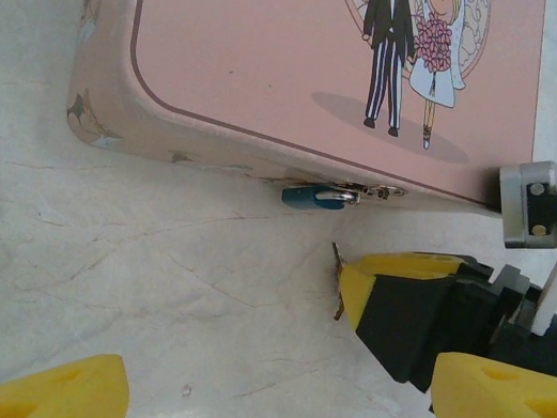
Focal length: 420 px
Find the distance between the desk at (154, 312) and the camera. 201 millimetres
I'm trying to tell which is farther from the camera, the tin at (262, 45) or the surface at (307, 413). the surface at (307, 413)
I want to know how far the padlock at (308, 197) is from the camera. 216 millimetres
For this photo, is the surface at (501, 14) or the surface at (94, 46) closer to the camera? the surface at (94, 46)
How far does the surface at (360, 206) lie from the point of view of this shot? 288 millimetres
